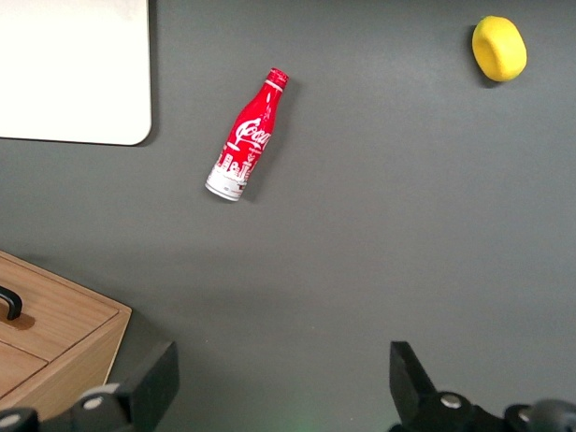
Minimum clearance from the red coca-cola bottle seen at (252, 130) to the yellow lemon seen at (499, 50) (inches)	9.9
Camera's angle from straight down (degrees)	11
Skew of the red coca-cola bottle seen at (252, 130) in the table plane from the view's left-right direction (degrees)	62
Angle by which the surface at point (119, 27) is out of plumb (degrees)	88
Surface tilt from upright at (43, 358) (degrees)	3
